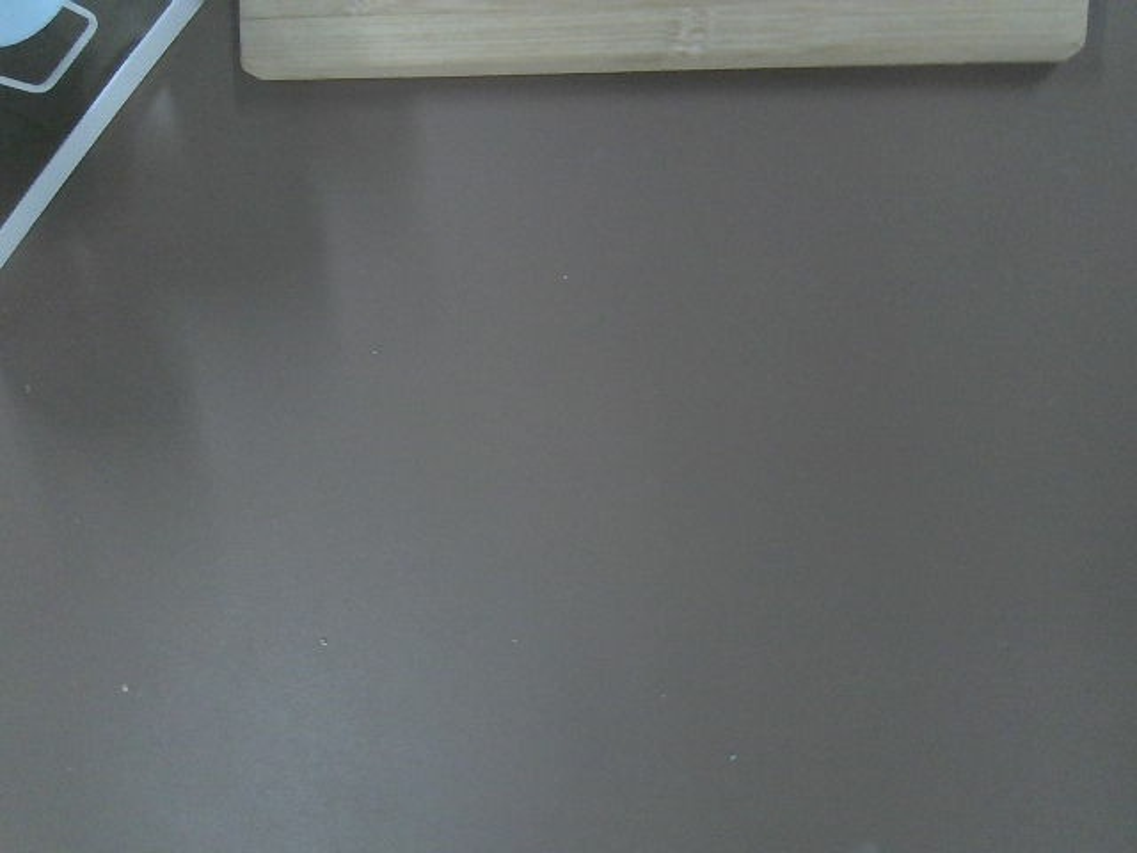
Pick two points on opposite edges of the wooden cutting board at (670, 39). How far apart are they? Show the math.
Actual size ≈ 34.1 cm
Edges: (242, 39), (1082, 39)
Size in pixels = 1082 - 242 = 840 px
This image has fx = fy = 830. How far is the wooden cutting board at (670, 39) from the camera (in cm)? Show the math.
Distance = focal length * actual size / size in pixels = 830 * 34.1 / 840 = 33.7 cm
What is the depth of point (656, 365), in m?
0.355
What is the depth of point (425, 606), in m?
0.367
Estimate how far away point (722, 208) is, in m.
0.348
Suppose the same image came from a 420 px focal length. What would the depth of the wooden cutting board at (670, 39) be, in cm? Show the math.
Distance = focal length * actual size / size in pixels = 420 * 34.1 / 840 = 17.1 cm
